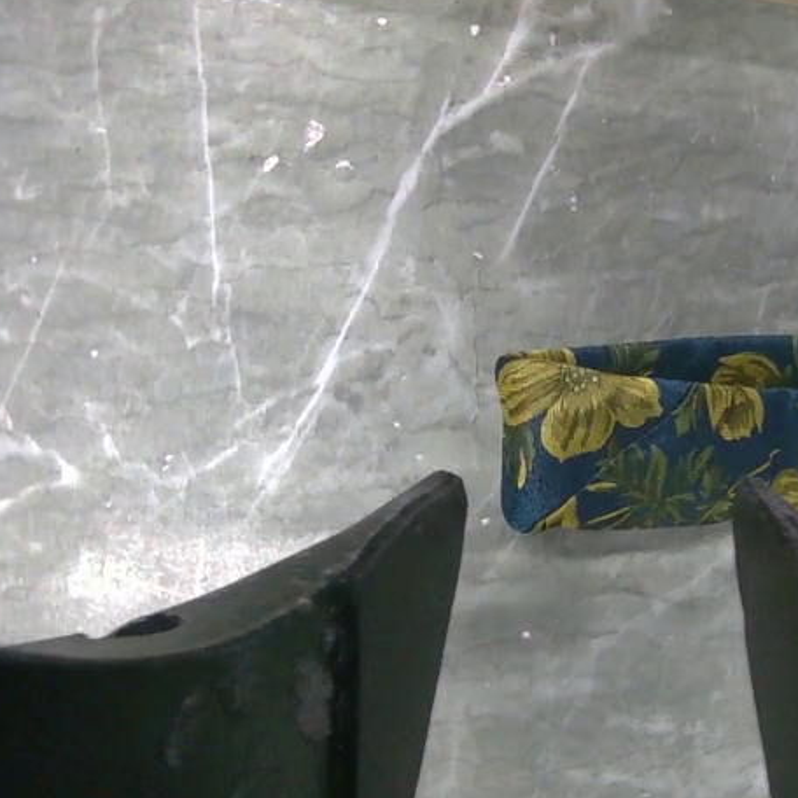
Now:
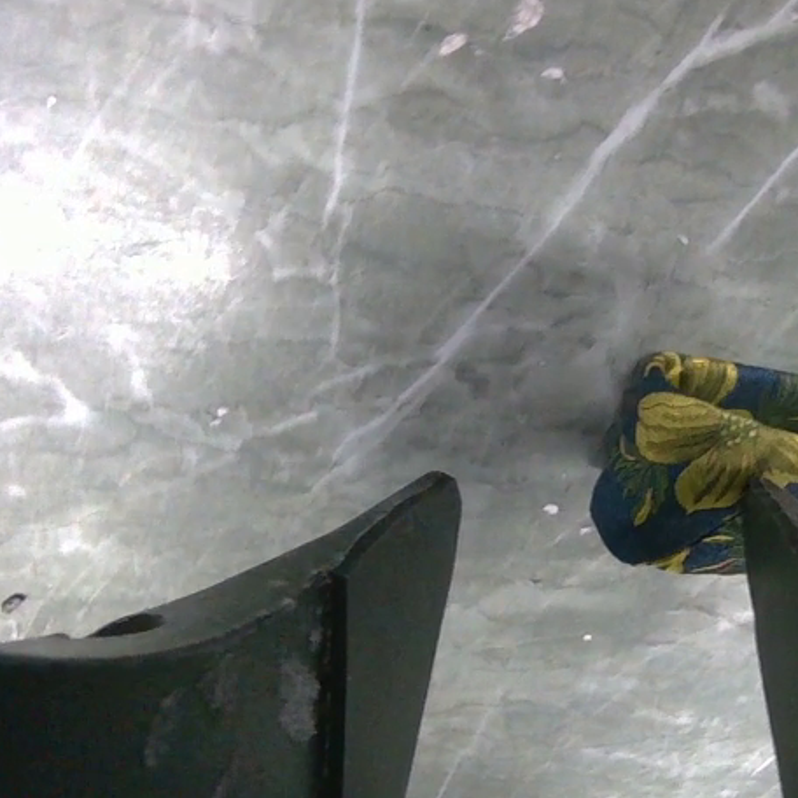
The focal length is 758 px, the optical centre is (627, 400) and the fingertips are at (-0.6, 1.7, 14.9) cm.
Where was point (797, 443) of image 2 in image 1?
[639, 382]
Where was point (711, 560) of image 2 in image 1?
[604, 509]
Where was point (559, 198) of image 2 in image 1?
[373, 247]
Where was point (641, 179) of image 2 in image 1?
[429, 219]
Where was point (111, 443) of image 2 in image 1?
[96, 497]
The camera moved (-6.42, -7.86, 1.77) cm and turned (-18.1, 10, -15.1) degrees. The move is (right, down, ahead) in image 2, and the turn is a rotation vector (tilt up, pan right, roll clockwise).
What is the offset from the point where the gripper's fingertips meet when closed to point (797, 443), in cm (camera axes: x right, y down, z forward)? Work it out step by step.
In image 1: (639, 382)
Lens distortion: small
With the camera's turn undone = (639, 382) rotated by (18.1, -10, 15.1) degrees = (541, 119)
Shift in y = 119 - 443 = -324 px
Pixels from centre = 119 - 400 = -281 px
Depth = (focal length * move down - pixels from centre * move ahead) / shift = (758 * (-7.86) - (-281) * 1.77) / (-324) = (-5957.88 - (-497.37)) / (-324) = -5460.51 / (-324) = 16.9 cm
Right of the camera = (x - centre x) * depth / focal length = (797 - 627) * 16.9 / 758 = 3.8 cm
Down from the camera = (y - centre y) * depth / focal length = (443 - 400) * 16.9 / 758 = 1.0 cm
From the fingertips = (right, down, depth) - fingertips = (3.8, 1.0, 16.9) - (-0.6, 1.7, 14.9) = (4.4, -0.7, 2.0) cm
Between the fingers? no
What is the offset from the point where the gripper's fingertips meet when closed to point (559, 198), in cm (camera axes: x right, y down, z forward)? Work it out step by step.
In image 1: (373, 247)
Lens distortion: small
With the camera's turn undone = (373, 247) rotated by (18.1, -10, 15.1) degrees = (262, -153)
Shift in y = -153 - 198 = -351 px
Pixels from centre = -153 - 400 = -553 px
Depth = (focal length * move down - pixels from centre * move ahead) / shift = (758 * (-7.86) - (-553) * 1.77) / (-351) = (-5957.88 - (-978.81)) / (-351) = -4979.07 / (-351) = 14.2 cm
Right of the camera = (x - centre x) * depth / focal length = (559 - 627) * 14.2 / 758 = -1.3 cm
Down from the camera = (y - centre y) * depth / focal length = (198 - 400) * 14.2 / 758 = -3.8 cm
From the fingertips = (right, down, depth) - fingertips = (-1.3, -3.8, 14.2) - (-0.6, 1.7, 14.9) = (-0.7, -5.5, -0.7) cm
Between the fingers? no
